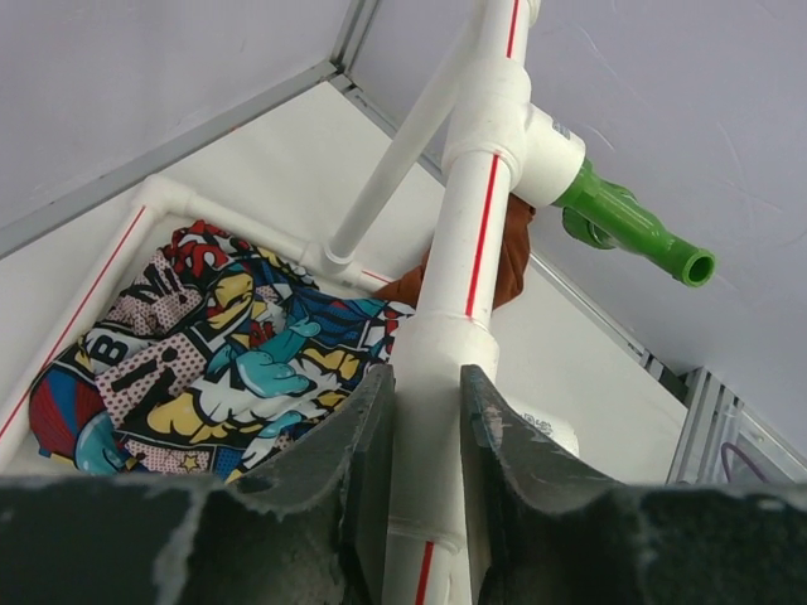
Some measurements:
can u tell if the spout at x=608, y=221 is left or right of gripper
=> right
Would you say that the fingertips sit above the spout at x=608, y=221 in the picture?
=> no
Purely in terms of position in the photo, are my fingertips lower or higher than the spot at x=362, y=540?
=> higher
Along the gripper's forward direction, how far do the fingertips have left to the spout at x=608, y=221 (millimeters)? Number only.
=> 121
